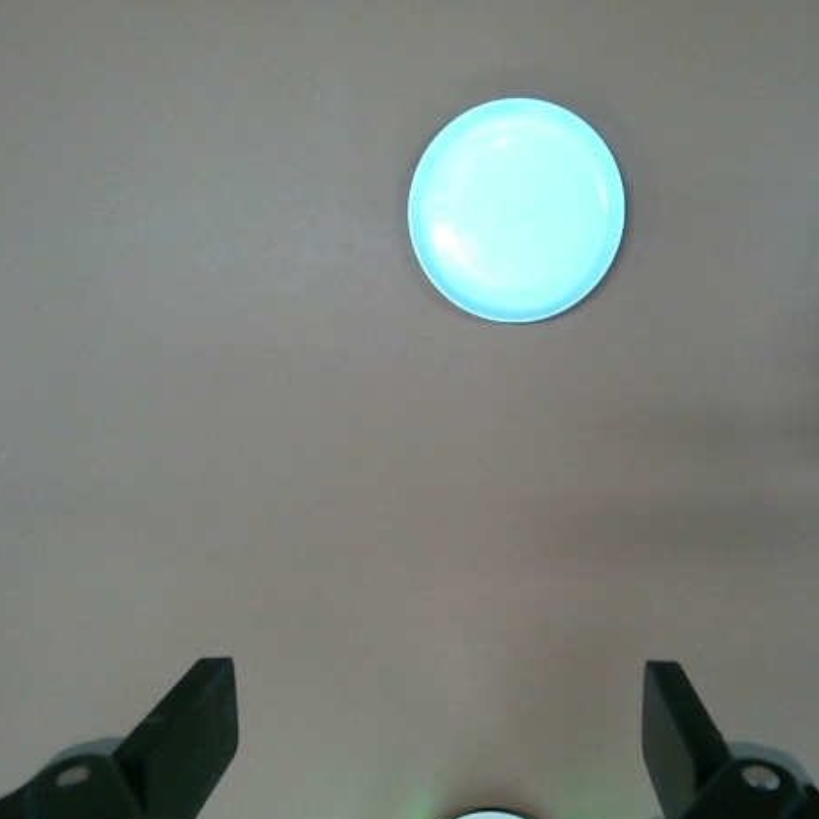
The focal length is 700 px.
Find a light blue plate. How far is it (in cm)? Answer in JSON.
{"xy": [515, 188], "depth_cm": 60.1}
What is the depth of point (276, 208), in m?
0.624
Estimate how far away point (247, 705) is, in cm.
71.7
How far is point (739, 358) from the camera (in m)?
0.621
